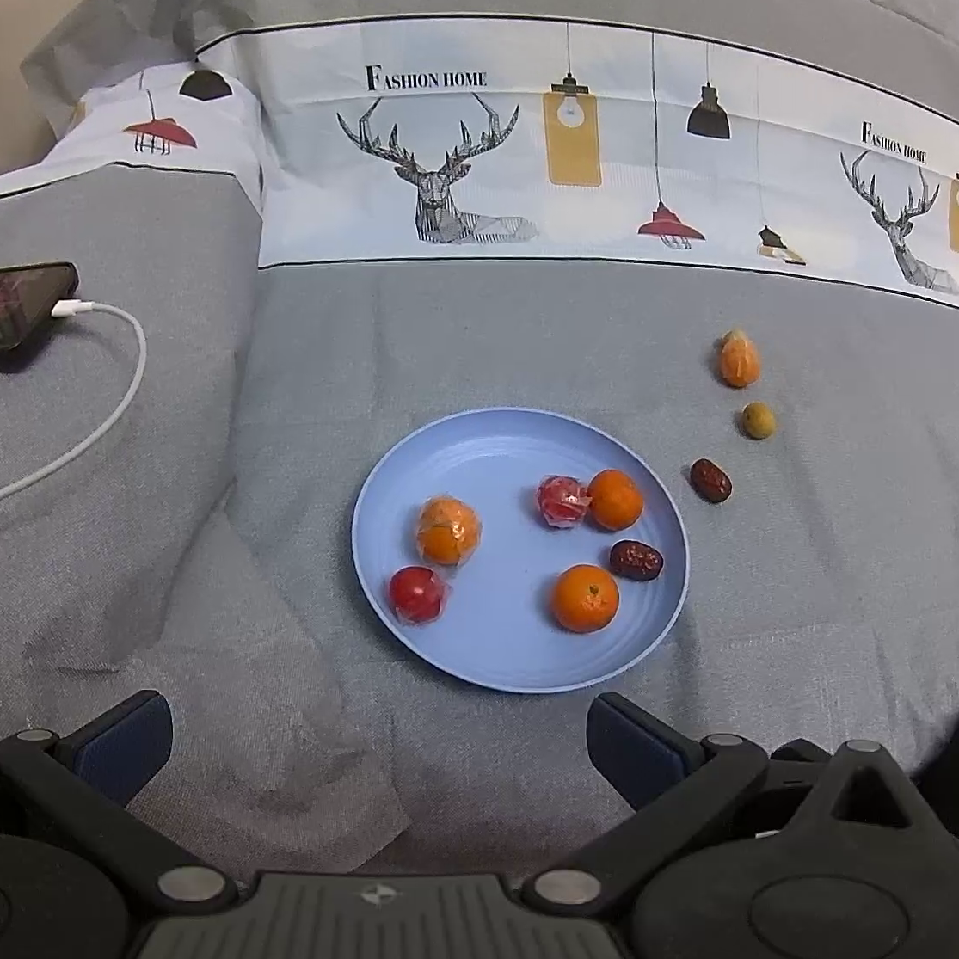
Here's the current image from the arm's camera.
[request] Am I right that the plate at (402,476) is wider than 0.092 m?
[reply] yes
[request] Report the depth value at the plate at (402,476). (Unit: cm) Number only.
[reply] 40.3
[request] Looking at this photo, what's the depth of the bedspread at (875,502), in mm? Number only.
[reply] 386
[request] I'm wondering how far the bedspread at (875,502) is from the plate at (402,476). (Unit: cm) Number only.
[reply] 36.4
